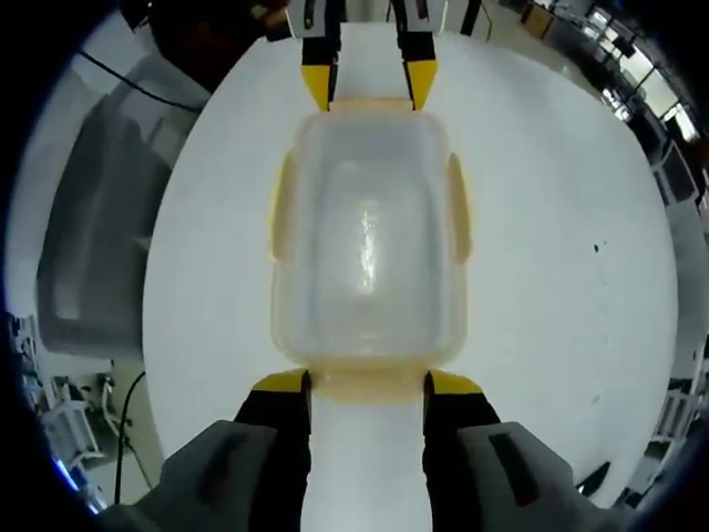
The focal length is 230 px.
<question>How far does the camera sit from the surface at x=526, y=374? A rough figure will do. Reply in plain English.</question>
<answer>The camera depth at the surface at x=526, y=374 is 0.18 meters.</answer>
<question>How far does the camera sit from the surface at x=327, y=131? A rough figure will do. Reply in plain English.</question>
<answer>The camera depth at the surface at x=327, y=131 is 0.22 meters.</answer>
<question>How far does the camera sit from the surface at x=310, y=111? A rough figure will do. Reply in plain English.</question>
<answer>The camera depth at the surface at x=310, y=111 is 0.23 meters.</answer>
